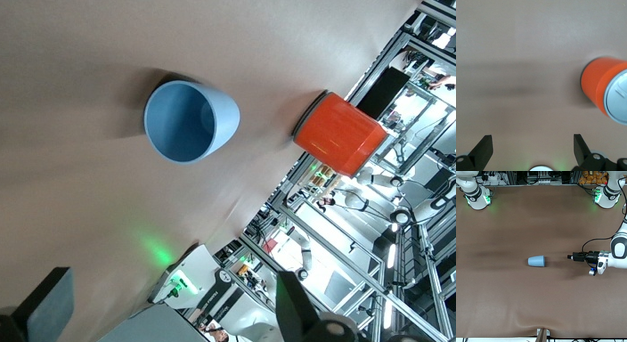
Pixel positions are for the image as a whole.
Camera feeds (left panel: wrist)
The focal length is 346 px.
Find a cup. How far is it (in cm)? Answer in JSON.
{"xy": [190, 121], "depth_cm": 40.1}
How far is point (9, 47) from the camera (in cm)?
19.6
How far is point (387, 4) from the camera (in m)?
0.874
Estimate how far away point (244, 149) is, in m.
0.718
